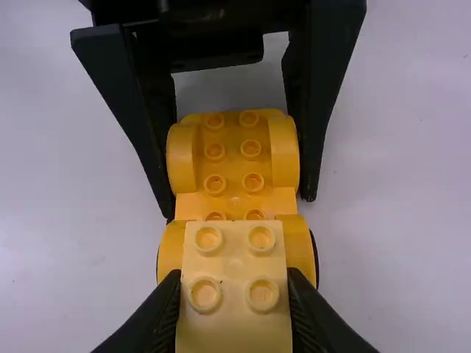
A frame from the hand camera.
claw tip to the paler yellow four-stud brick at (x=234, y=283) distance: 1 centimeter
